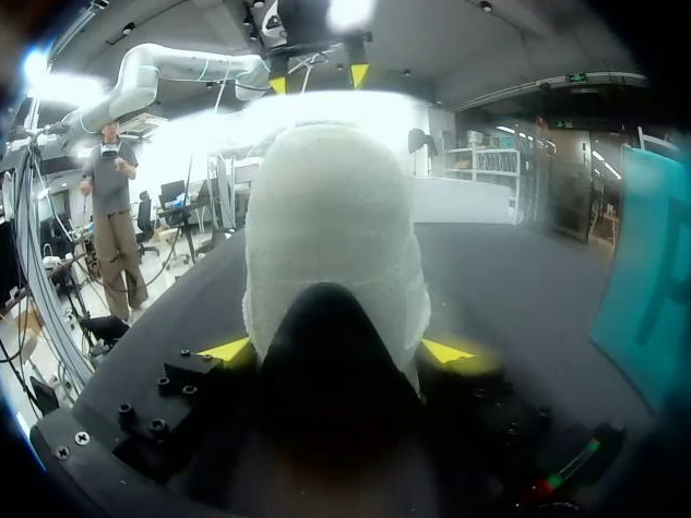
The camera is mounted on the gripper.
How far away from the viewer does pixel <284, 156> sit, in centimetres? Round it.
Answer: ~7 cm.
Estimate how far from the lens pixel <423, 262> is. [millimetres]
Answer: ~269 mm.
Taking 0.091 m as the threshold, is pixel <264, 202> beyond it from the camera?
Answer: No.
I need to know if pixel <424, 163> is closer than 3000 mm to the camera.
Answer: No.
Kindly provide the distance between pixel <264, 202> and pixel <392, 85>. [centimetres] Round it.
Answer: ~526 cm.
